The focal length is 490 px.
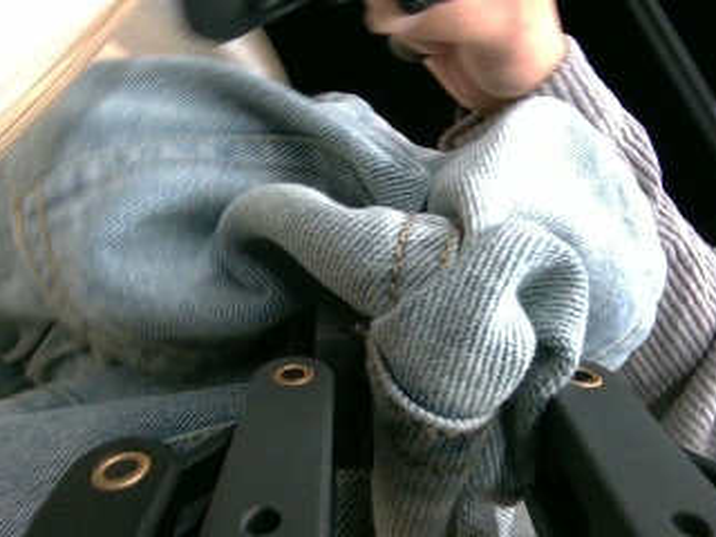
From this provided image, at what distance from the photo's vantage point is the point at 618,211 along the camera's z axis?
0.272ft

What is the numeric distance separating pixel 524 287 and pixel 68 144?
10.1 cm

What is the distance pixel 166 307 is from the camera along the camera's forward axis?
0.311 ft

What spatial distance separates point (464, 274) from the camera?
66mm

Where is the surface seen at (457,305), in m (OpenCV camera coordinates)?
(0.013, 0.005, 0.065)

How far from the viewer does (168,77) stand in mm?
117

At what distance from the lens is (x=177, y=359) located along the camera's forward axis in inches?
3.93

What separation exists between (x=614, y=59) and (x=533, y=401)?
3.649 feet

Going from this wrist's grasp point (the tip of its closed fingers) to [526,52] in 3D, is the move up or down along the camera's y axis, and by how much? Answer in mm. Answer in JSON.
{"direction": "up", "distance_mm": 97}

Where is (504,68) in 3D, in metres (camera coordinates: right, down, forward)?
(0.062, -0.085, 0.203)

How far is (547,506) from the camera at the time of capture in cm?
6.9

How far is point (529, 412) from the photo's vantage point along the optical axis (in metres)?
0.069

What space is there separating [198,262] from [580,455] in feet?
0.251

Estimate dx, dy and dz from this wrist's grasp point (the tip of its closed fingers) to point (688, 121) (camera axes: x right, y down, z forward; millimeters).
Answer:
(662, -306, 859)

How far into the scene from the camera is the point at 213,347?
98mm

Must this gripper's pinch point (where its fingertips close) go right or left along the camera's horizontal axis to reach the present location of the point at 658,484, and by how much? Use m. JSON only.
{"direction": "right", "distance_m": 0.022}

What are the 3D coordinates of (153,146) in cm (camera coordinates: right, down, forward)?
(-4.6, -2.7, 10.9)

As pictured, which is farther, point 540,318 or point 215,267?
point 215,267

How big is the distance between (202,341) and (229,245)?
0.065ft

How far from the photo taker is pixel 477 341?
0.210 feet

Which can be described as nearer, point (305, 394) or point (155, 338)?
point (305, 394)

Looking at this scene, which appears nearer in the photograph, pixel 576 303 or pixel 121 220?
pixel 576 303

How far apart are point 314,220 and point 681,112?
1152 mm

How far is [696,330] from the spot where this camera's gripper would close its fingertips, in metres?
0.175

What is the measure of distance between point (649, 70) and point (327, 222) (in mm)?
1122
